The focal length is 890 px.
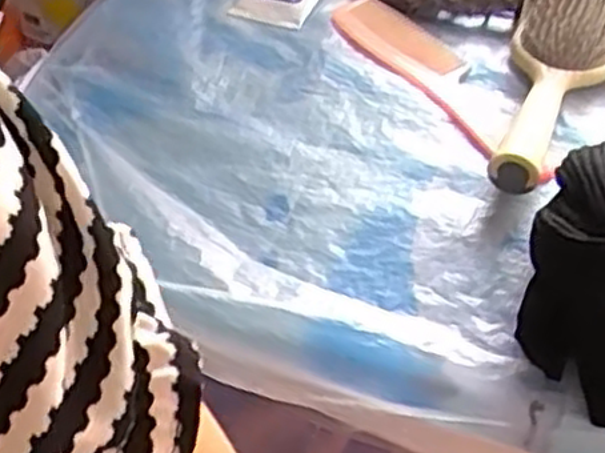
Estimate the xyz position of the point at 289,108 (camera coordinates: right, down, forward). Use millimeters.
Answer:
(-8, -77, 583)

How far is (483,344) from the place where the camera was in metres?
0.470

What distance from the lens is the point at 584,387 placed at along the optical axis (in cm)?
44.1

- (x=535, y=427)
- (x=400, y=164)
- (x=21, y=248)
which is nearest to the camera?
(x=21, y=248)

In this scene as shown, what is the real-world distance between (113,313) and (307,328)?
256 millimetres

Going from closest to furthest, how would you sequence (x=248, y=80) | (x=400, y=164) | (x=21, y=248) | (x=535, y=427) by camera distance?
(x=21, y=248) < (x=535, y=427) < (x=400, y=164) < (x=248, y=80)

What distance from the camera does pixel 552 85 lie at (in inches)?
22.29

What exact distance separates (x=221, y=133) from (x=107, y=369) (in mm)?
362

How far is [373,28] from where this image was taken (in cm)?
63.3

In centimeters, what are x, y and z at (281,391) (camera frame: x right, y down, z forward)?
(-1.1, 8.8, 47.8)

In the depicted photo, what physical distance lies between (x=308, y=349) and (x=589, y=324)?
0.145m

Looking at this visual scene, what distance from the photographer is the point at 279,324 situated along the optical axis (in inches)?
18.81

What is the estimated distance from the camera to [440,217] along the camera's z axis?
1.712 feet

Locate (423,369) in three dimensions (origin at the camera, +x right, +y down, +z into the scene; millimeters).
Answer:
(63, 74, 465)

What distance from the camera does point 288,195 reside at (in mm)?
539

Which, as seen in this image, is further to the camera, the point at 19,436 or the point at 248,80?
the point at 248,80

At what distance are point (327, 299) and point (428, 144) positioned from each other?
0.127 m

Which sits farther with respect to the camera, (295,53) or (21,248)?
(295,53)

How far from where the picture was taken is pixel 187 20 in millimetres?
661

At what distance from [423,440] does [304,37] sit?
0.302 m

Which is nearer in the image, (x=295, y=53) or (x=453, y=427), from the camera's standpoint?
(x=453, y=427)

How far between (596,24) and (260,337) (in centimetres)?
29.5

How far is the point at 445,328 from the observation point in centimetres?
47.8
